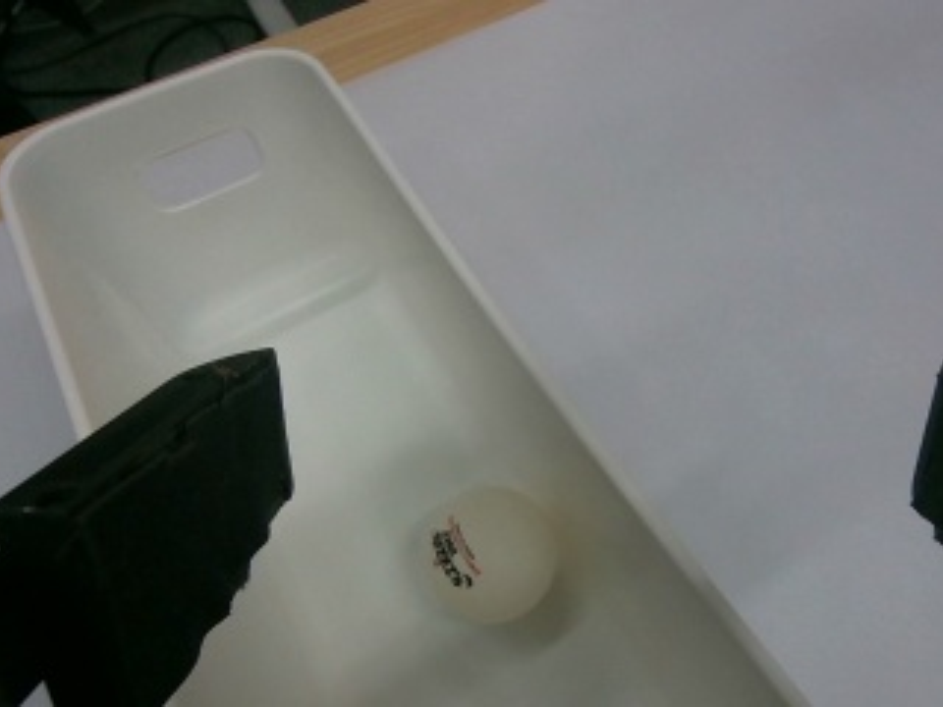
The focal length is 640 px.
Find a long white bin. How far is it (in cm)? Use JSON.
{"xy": [222, 228], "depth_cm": 24.4}
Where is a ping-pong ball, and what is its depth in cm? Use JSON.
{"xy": [514, 537], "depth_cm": 20.9}
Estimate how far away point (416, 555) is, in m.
0.22
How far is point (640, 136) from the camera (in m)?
0.32
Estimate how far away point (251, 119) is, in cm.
22.2
